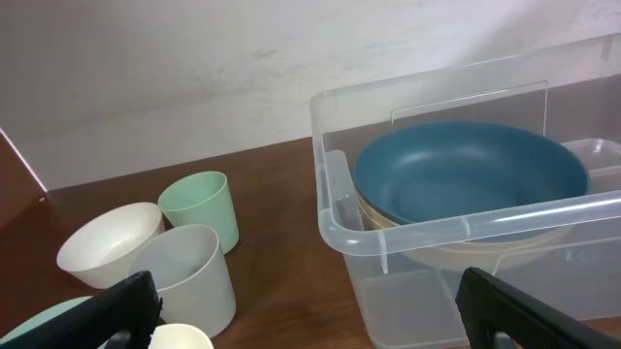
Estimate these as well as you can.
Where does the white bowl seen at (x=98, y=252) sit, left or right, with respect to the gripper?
left

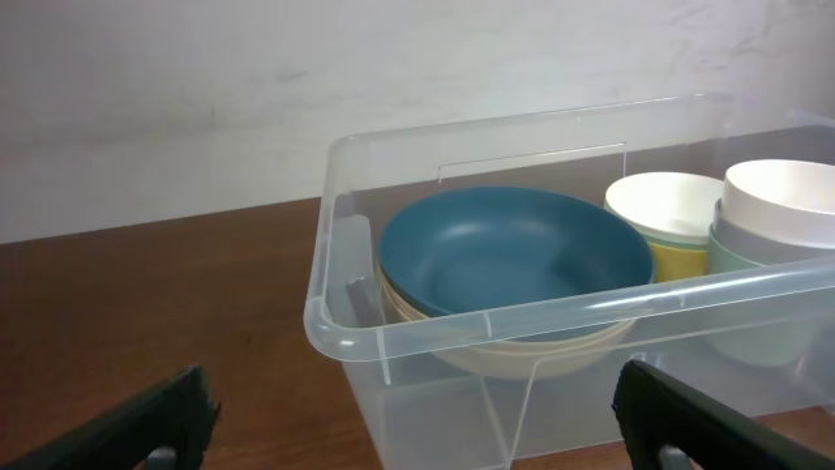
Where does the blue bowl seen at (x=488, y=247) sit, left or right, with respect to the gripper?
right

